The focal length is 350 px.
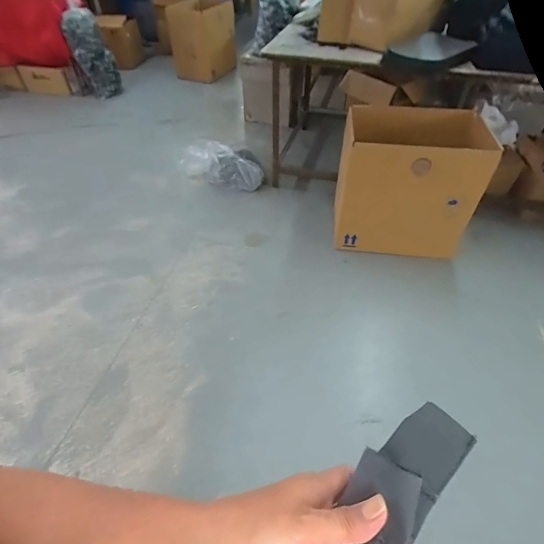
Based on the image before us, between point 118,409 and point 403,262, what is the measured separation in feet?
5.041

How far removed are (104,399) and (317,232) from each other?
1.409 m

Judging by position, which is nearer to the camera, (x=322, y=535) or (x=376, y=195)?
(x=322, y=535)

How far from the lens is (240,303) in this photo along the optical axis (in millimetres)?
1732

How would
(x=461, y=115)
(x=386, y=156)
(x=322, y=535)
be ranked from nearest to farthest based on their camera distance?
(x=322, y=535), (x=386, y=156), (x=461, y=115)

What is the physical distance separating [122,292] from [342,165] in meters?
1.284

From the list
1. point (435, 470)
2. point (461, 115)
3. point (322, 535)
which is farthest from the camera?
point (461, 115)

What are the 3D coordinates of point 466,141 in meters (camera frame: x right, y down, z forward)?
(0.955, -0.642, 1.728)

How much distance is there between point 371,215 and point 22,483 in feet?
5.538

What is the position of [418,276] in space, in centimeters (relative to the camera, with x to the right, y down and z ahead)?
(77.8, 2.5, 186.9)

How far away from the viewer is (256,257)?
1.968 m

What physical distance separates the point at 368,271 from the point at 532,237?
43.73 inches

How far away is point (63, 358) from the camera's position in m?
1.603

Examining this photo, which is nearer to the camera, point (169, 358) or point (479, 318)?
point (169, 358)

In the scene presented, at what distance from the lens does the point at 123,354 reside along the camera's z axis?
1590mm

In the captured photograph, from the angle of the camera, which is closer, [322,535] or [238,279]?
[322,535]

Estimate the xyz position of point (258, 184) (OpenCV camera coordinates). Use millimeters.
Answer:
(-90, -586, 2346)

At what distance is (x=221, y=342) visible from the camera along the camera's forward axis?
61.78 inches

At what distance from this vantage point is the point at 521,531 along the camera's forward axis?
3.787 feet

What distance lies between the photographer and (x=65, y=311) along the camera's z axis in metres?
1.805

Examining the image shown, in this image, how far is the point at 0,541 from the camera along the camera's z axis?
211mm

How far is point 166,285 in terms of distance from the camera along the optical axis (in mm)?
1836

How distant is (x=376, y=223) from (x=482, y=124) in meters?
0.664
